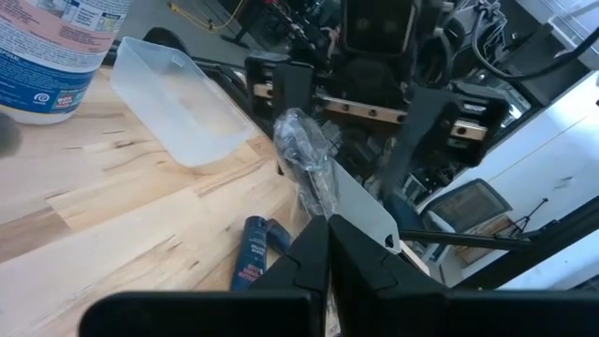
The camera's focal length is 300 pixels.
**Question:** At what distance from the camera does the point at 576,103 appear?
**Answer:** About 3.232 m.

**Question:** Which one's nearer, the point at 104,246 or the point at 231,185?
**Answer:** The point at 104,246.

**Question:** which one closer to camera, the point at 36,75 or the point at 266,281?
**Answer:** The point at 266,281.

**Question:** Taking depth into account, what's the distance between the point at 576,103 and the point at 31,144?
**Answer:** About 4.419 m.

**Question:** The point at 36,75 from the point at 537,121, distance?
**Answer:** About 4.274 m.

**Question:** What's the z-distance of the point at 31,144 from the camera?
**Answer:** About 0.274 m.

